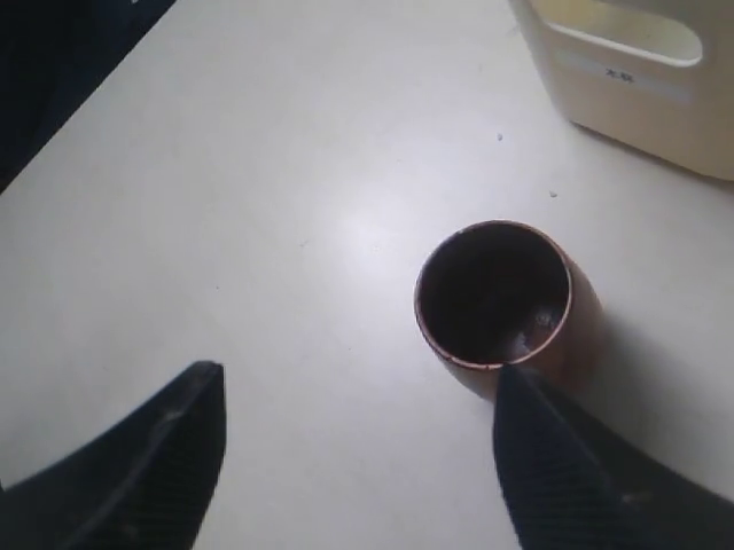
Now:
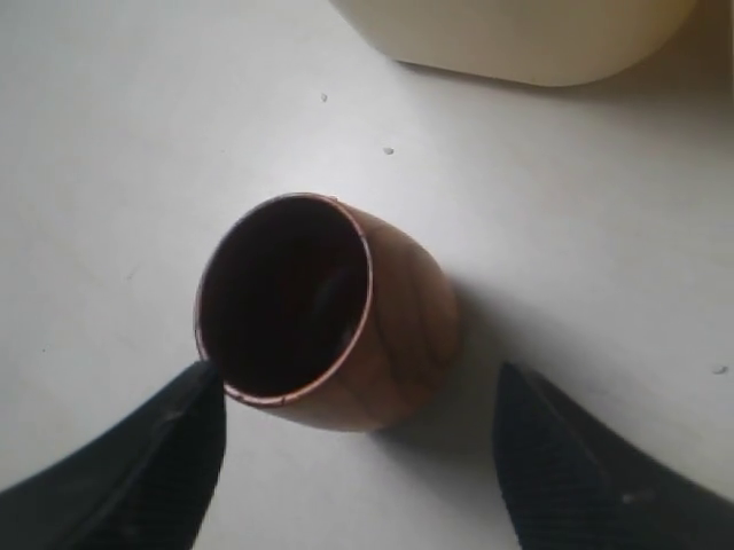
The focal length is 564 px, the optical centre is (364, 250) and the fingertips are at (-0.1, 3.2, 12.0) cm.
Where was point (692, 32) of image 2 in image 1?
out of view
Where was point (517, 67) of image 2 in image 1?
[683, 154]
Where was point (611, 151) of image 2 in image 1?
out of view
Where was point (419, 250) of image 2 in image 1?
[589, 284]
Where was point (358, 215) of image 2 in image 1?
[561, 250]
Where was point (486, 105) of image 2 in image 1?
[645, 177]
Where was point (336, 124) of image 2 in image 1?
[508, 161]
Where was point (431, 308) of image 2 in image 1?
[595, 330]
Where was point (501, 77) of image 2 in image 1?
[664, 157]
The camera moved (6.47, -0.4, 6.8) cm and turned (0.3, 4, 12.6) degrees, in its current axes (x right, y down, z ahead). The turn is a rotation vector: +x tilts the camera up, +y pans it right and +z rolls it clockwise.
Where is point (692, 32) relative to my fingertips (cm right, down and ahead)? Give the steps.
Same point in image 1: out of view, so can't triangulate
Estimated depth ≈ 21.6 cm
Right of the camera ≈ 12.4 cm
Down from the camera ≈ -8.3 cm
Offset = (right, down, depth) - fingertips = (12.4, -8.3, 21.6) - (-0.1, 3.2, 12.0) = (12.5, -11.5, 9.6) cm
Is that point where the fingertips would close? no
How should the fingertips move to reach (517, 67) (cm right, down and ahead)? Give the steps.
Same point in image 1: (683, 154)
Lens distortion: small
With the camera's turn undone = (683, 154) rotated by (-0.3, -4, -12.6) degrees = (606, 100)
Disparity in x = 606 - 517 = 89 px
Pixels from centre = 606 - 364 = 242 px
Depth = (focal length * move right - pixels from centre * move ahead) / disparity = (564 * 6.47 - 242 * 6.8) / 89 = (3649.08 - 1645.6) / 89 = 2003.48 / 89 = 22.5 cm
Right of the camera = (x - centre x) * depth / focal length = (517 - 364) * 22.5 / 564 = 6.1 cm
Down from the camera = (y - centre y) * depth / focal length = (67 - 250) * 22.5 / 564 = -7.3 cm
Offset = (right, down, depth) - fingertips = (6.1, -7.3, 22.5) - (-0.1, 3.2, 12.0) = (6.2, -10.5, 10.5) cm
Is that point where the fingertips would close? no
